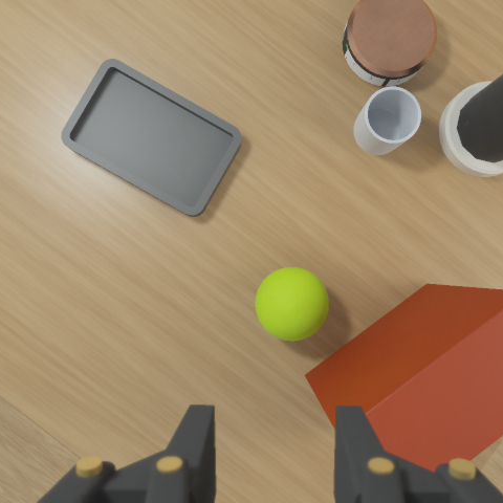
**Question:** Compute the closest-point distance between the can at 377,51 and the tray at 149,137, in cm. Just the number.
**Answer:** 12.7

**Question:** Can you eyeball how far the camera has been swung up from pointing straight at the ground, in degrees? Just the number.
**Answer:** 2

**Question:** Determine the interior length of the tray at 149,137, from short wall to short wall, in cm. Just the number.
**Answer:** 13.4

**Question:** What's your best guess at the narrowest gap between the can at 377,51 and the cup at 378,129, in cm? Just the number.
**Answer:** 1.8

